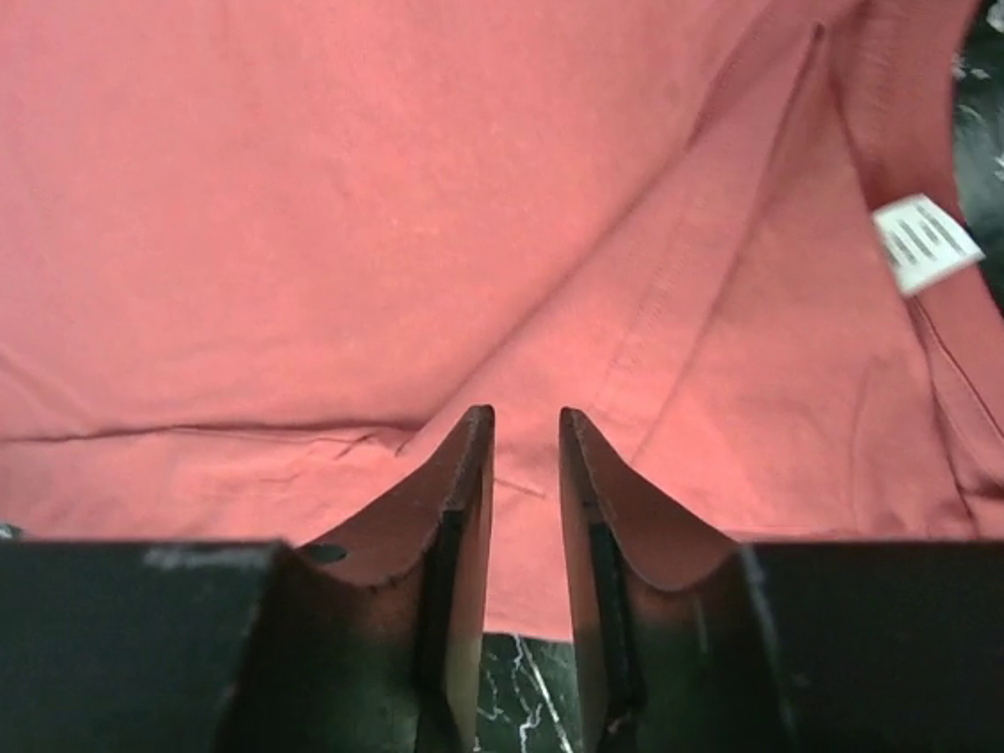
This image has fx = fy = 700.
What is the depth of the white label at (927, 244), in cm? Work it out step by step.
True size ≈ 2.5 cm
Edges: (905, 200), (944, 276)
Apparent size = sqrt((944 - 905)^2 + (276 - 200)^2) = 85 px
Depth = focal length * true size / apparent size = 700 * 2.5 / 85 = 20.6 cm
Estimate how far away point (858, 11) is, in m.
0.19
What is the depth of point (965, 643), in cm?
3.1
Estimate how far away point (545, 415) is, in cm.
28.1
